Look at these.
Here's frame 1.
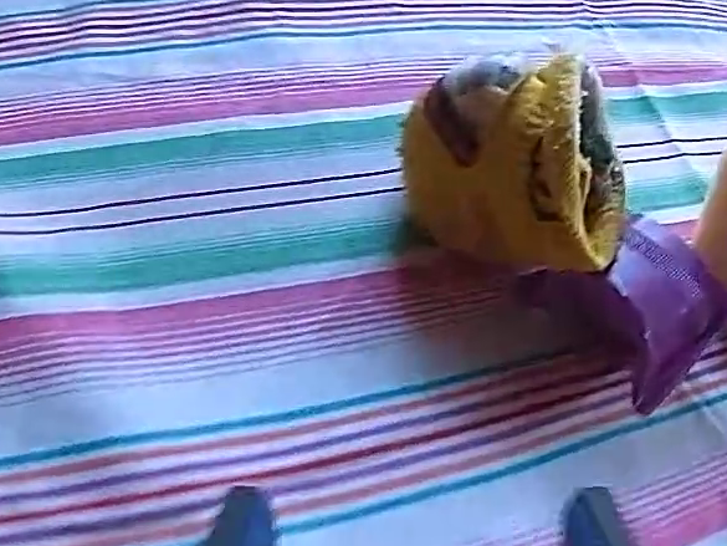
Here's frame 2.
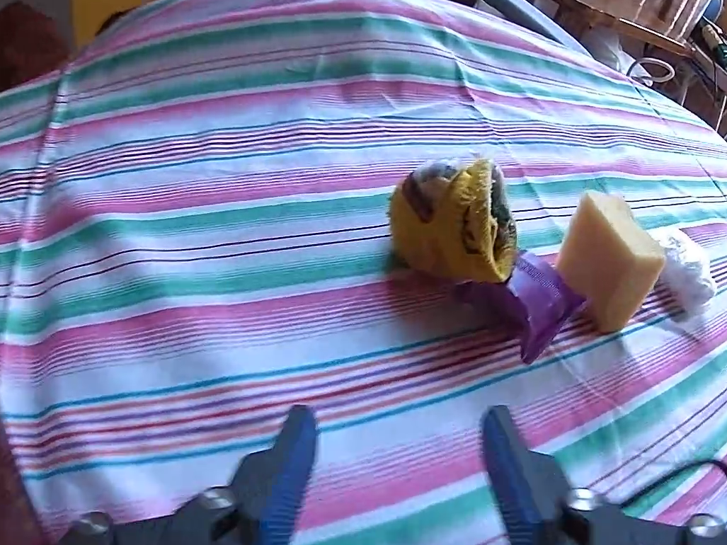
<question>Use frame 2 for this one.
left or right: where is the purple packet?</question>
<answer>Right</answer>
